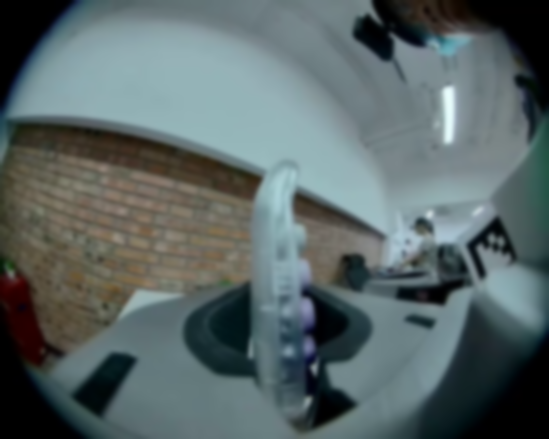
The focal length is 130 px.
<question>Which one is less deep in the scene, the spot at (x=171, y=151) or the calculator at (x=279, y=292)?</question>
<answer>The calculator at (x=279, y=292).</answer>
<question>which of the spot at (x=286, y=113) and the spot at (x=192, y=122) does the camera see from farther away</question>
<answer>The spot at (x=286, y=113).</answer>
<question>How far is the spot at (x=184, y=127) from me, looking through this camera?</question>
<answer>39.9 cm.</answer>
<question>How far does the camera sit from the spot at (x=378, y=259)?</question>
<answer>228.8 cm.</answer>
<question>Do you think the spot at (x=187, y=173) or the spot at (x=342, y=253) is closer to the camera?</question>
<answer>The spot at (x=187, y=173).</answer>
